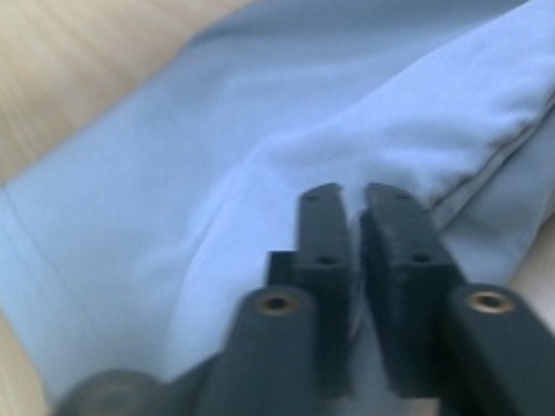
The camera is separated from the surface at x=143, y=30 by 28.6 cm.
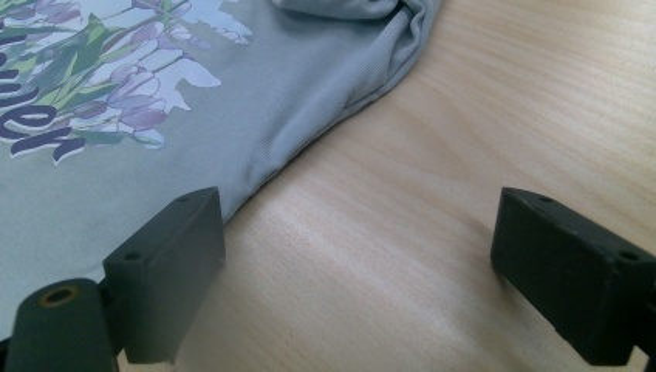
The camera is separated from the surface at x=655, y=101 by 13.0 cm.
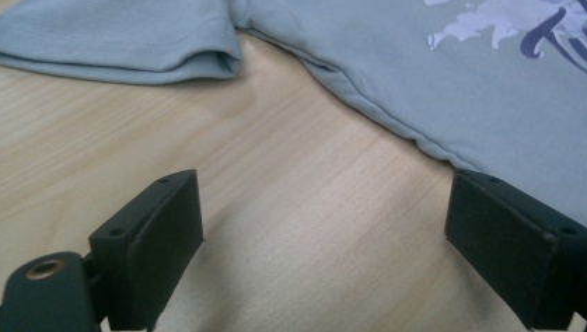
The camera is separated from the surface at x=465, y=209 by 8.1 cm.
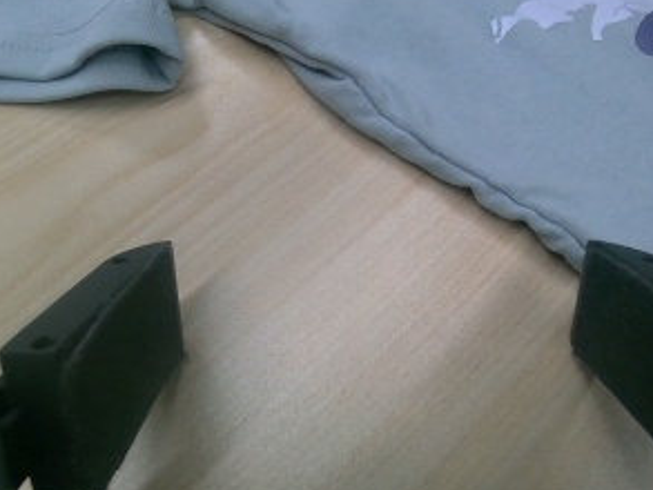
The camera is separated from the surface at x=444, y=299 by 10.6 cm.
